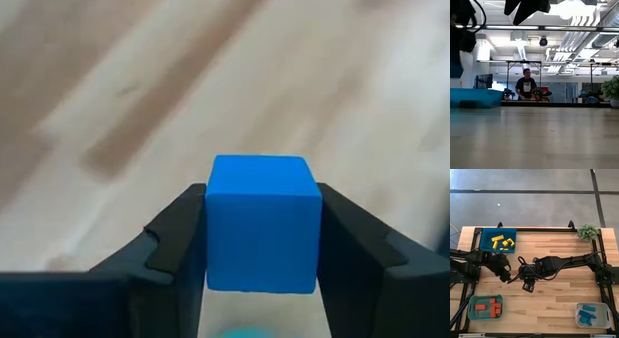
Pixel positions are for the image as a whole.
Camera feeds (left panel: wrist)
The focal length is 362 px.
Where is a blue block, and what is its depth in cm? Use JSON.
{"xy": [264, 222], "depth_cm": 9.0}
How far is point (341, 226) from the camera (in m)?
0.078
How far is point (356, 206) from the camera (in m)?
0.088
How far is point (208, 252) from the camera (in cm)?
9.3
